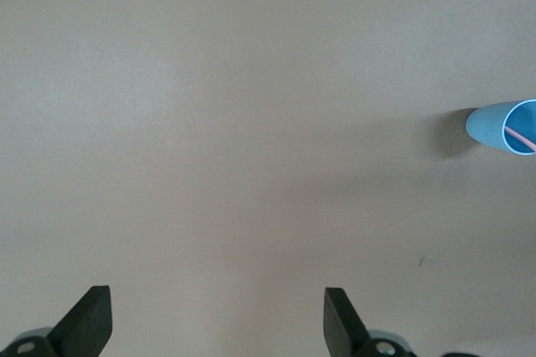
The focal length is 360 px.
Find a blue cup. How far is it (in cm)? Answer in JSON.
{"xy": [510, 128], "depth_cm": 53.9}
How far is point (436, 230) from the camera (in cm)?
63.4
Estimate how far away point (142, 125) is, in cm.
59.6
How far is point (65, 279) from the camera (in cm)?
64.4
